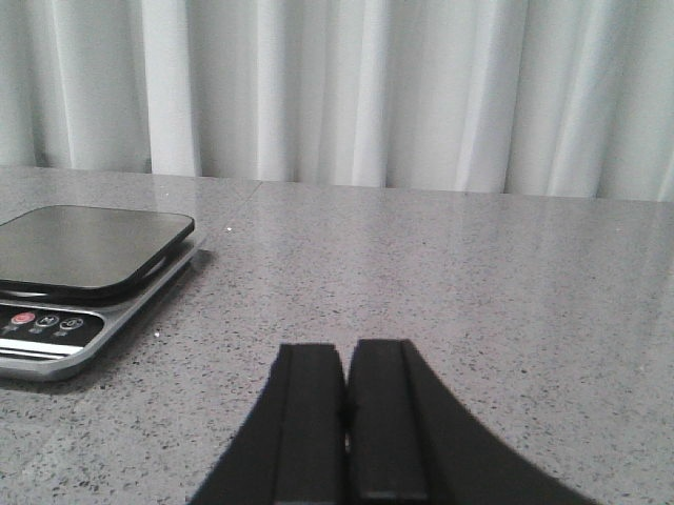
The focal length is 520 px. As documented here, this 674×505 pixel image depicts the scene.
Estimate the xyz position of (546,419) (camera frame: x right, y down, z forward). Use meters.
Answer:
(0.108, 0.091, 0.267)

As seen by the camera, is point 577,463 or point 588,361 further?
point 588,361

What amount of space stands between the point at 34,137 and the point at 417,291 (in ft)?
2.064

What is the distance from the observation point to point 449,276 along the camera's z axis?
43.2 centimetres

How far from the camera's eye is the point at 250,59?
687mm

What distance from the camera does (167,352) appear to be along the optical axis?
1.013ft

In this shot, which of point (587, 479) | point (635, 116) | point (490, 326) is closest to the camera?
point (587, 479)

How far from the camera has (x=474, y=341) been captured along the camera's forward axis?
1.101ft

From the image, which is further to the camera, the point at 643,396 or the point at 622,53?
the point at 622,53

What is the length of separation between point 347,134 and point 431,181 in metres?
0.135

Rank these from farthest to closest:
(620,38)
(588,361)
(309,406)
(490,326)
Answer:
(620,38) → (490,326) → (588,361) → (309,406)

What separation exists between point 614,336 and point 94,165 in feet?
2.173

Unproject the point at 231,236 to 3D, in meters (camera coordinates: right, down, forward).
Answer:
(-0.099, -0.004, 0.500)

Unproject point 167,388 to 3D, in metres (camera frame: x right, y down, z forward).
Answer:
(-0.088, 0.079, 0.278)

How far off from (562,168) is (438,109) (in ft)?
0.595

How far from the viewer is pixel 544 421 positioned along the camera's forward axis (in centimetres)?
26.5

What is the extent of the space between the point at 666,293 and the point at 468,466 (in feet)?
1.411

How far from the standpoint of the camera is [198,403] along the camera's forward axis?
26.8cm

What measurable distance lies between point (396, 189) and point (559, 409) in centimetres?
45.1

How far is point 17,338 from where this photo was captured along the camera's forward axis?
0.279m

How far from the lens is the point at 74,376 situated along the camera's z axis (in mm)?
284

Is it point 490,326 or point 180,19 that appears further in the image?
point 180,19

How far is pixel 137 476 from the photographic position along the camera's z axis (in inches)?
8.73
